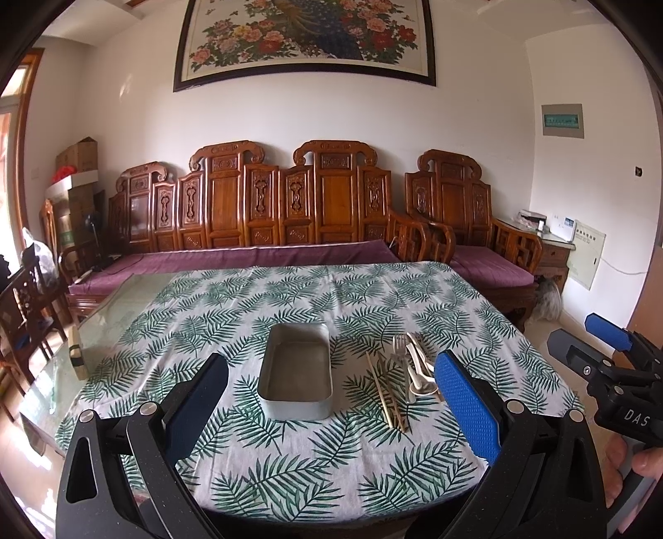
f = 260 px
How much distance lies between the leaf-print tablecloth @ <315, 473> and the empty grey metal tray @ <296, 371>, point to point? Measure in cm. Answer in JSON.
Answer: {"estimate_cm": 21.6}
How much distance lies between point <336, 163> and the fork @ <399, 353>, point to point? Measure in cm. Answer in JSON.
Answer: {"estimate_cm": 129.3}
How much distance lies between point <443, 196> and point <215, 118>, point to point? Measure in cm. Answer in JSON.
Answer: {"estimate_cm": 160.9}
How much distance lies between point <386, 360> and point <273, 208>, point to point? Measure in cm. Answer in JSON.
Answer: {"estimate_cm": 124.5}
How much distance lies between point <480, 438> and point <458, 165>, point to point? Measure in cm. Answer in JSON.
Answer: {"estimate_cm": 185.6}
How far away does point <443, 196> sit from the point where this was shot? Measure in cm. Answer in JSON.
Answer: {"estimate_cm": 153.5}
